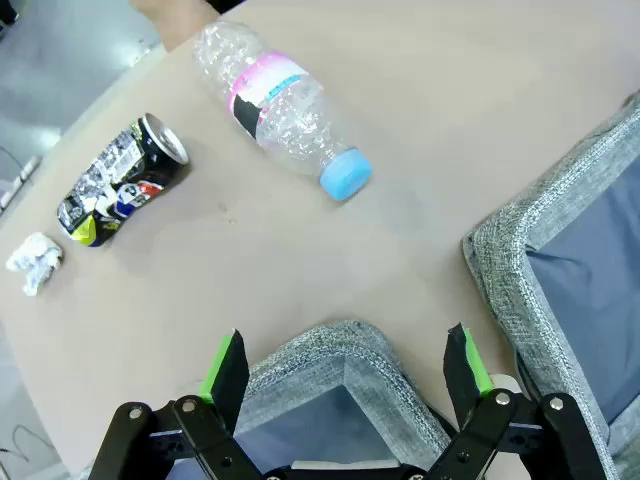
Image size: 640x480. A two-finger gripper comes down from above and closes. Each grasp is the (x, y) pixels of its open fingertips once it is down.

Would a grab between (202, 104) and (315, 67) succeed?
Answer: Yes

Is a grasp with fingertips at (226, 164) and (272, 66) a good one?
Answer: No

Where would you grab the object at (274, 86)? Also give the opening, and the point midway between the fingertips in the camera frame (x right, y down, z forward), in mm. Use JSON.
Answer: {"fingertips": [[231, 138], [309, 66]], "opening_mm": 77, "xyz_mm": [-38, -102, 243]}

